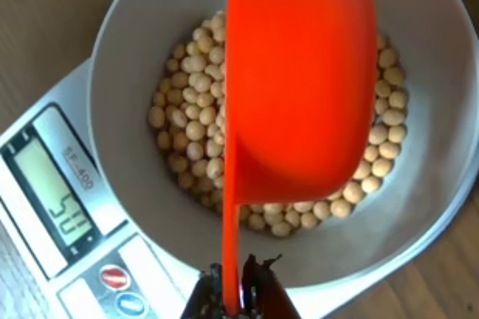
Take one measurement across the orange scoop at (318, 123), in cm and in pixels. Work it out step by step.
Real size ~ 2.9 cm
Edge pixels: (226, 122), (370, 124)
Size in pixels = sqrt((370 - 226)**2 + (124 - 122)**2) = 144 px
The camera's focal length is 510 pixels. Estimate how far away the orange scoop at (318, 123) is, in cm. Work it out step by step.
Distance from the camera = focal length * real size / size in pixels = 510 * 2.9 / 144 = 10.3 cm
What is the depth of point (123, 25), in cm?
16.4
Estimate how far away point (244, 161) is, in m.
0.096
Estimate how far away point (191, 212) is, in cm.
17.9
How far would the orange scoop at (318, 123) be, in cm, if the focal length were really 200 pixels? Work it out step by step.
Distance from the camera = focal length * real size / size in pixels = 200 * 2.9 / 144 = 4.0 cm
